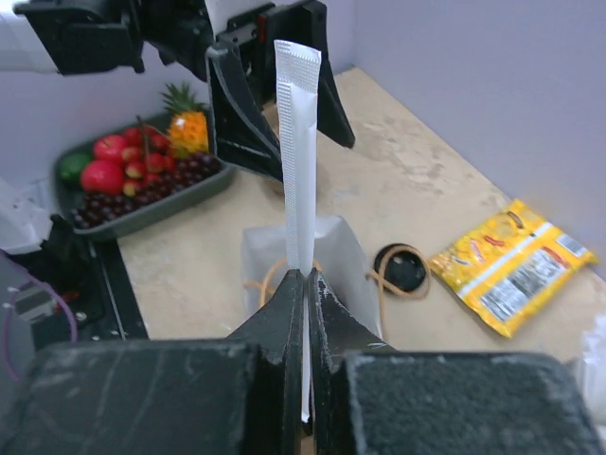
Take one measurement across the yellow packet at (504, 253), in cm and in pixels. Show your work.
True size ≈ 16.0 cm
Edge pixels: (481, 225), (546, 301)
Size in the image = √((546 − 481)² + (301 − 225)²) = 100 px
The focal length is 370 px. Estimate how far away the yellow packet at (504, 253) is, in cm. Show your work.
Depth = focal length × true size / size in the image = 370 × 16.0 / 100 = 59.2 cm
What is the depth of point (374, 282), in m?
0.351
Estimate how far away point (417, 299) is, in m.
0.621
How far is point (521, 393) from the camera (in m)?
0.031
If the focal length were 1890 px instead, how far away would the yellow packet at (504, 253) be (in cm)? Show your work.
Depth = focal length × true size / size in the image = 1890 × 16.0 / 100 = 302.4 cm
